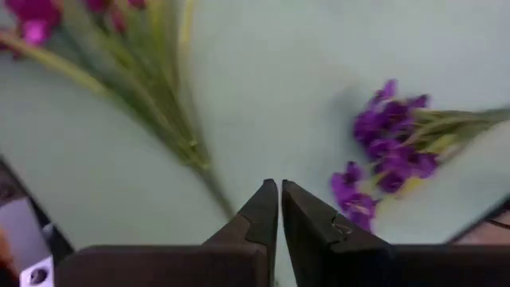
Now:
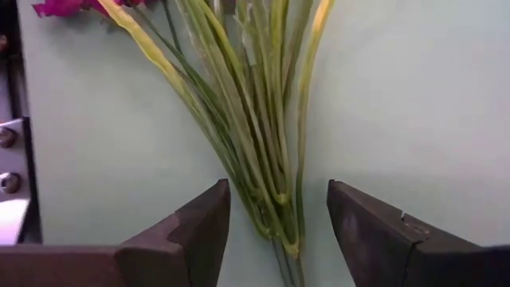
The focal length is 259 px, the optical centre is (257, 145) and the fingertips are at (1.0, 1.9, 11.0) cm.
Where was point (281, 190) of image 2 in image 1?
[189, 138]
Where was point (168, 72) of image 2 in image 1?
[94, 87]
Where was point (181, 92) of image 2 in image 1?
[107, 97]
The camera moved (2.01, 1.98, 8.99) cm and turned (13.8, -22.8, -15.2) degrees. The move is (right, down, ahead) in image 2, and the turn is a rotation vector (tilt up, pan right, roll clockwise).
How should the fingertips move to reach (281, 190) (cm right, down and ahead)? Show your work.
Same point in image 1: (189, 138)
Lens distortion: small
With the camera's turn undone = (189, 138) rotated by (-13.8, 22.8, 15.2) degrees = (289, 197)
Shift in x = 289 - 281 = 8 px, too small to triangulate
Estimated depth: about 11.3 cm
Right of the camera = (x - centre x) * depth / focal length = (281 - 257) * 11.3 / 259 = 1.0 cm
Down from the camera = (y - centre y) * depth / focal length = (190 - 145) * 11.3 / 259 = 2.0 cm
From the fingertips = (right, down, depth) - fingertips = (1.0, 2.0, 11.3) - (1.0, 1.9, 11.0) = (0.0, 0.1, 0.3) cm
Would closing now pinch that exact spot? yes
